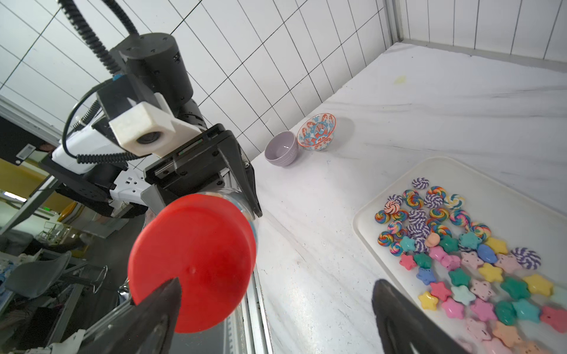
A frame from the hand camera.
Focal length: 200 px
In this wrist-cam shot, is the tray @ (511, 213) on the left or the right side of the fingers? right
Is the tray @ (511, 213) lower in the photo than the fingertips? no
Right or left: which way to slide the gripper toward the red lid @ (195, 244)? left
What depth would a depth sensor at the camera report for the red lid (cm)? about 10.3 centimeters
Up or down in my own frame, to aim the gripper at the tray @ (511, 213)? down
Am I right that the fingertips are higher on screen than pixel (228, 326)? yes
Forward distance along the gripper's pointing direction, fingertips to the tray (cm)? about 18.2 centimeters
